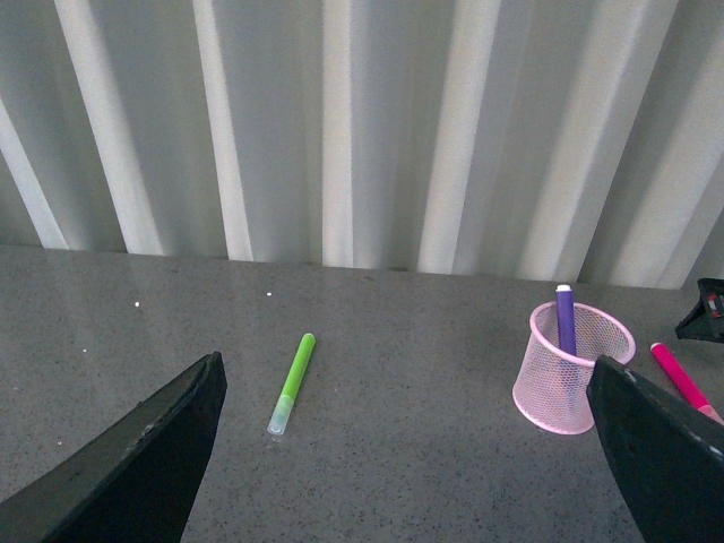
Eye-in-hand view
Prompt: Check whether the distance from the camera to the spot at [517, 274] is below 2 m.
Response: Yes

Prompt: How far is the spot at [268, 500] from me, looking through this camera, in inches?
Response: 14.2 in

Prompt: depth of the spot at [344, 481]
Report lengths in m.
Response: 0.377 m

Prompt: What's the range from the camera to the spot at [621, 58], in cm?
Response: 49.3 cm

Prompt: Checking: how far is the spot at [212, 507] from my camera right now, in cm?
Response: 35.3 cm

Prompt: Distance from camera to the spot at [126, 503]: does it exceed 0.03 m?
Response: Yes

